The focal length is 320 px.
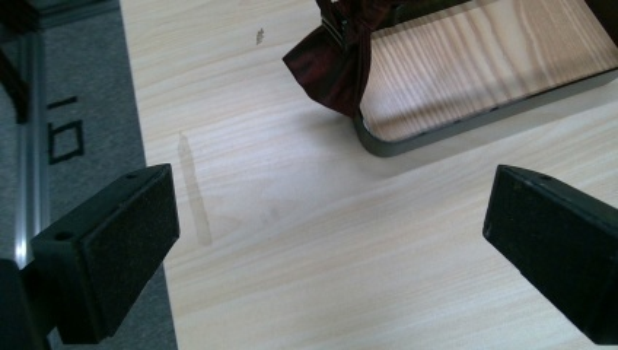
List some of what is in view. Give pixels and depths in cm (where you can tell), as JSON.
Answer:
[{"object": "tray", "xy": [472, 124], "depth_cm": 21.5}, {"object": "bow tie", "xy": [331, 72]}]

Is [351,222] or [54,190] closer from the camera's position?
[351,222]

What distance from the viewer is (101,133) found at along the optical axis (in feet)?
3.142

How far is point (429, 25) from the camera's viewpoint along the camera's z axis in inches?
9.43

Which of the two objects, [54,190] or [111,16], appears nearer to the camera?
[54,190]

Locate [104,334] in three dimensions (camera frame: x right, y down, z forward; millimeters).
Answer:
(-41, 32, 62)

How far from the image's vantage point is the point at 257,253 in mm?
213

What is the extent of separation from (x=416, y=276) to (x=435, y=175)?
70mm

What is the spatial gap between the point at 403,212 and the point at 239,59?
0.575ft

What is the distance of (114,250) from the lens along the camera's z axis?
6.5 centimetres

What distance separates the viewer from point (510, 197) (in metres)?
0.084

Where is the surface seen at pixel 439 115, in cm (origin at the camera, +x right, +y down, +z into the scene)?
(9.3, -4.1, 22.1)

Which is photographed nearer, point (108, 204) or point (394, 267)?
point (108, 204)

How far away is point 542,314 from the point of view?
19.3cm

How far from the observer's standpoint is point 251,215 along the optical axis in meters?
0.221

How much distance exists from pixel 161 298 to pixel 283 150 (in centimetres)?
71.3

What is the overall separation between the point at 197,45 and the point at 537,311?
0.312m

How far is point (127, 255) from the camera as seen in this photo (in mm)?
69
